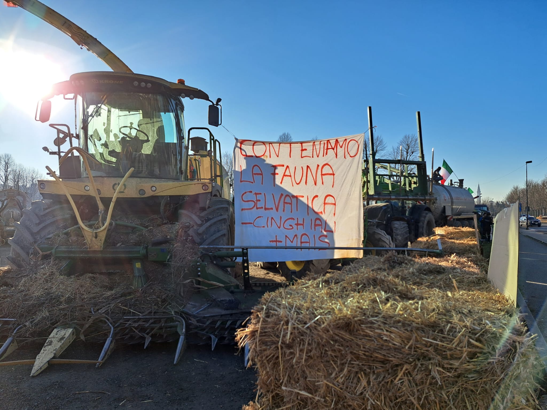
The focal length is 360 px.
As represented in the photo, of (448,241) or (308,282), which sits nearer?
(308,282)

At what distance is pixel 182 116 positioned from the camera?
580 centimetres

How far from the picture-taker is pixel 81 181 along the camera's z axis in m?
4.87

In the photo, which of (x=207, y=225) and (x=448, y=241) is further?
(x=448, y=241)

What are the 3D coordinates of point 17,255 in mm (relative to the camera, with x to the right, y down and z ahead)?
(-3108, 611, 4340)

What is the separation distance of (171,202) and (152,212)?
0.98 ft

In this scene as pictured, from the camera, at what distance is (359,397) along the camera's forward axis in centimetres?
184

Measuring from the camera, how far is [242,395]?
303 cm

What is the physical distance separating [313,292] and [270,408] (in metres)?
0.73

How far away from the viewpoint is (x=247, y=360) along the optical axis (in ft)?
10.5

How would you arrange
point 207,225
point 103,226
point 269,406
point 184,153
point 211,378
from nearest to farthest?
point 269,406 → point 211,378 → point 103,226 → point 207,225 → point 184,153

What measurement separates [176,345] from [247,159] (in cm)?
276

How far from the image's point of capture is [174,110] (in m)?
5.60

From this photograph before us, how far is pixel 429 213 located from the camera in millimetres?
10562

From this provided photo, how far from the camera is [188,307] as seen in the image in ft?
12.8

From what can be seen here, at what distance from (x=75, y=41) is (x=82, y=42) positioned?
207 mm

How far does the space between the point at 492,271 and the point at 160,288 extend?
350 cm

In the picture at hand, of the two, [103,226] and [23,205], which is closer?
[103,226]

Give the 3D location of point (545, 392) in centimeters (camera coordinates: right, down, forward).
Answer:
(222, 154, 292)

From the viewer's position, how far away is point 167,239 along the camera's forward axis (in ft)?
14.1

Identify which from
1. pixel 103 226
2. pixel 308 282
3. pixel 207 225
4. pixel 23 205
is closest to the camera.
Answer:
pixel 308 282

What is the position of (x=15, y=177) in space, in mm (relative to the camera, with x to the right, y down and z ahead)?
(-44386, -4794, 61469)

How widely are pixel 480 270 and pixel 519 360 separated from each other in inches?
76.1
